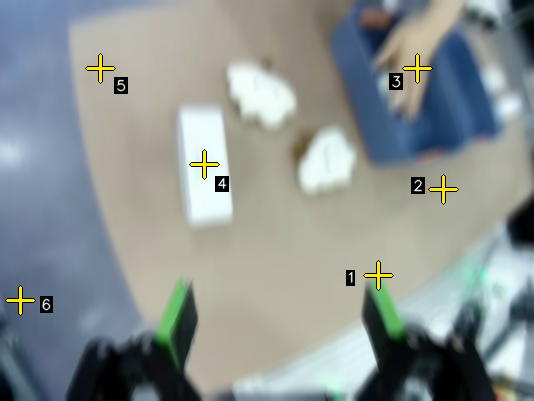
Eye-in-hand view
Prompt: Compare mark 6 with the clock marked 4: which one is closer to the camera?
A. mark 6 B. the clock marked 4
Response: B.

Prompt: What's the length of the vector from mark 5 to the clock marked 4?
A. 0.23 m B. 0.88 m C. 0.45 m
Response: A.

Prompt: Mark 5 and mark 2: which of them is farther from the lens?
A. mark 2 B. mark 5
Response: A.

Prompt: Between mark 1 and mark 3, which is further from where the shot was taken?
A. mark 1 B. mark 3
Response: A.

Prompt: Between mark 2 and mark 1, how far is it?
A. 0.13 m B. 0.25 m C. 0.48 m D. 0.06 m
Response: B.

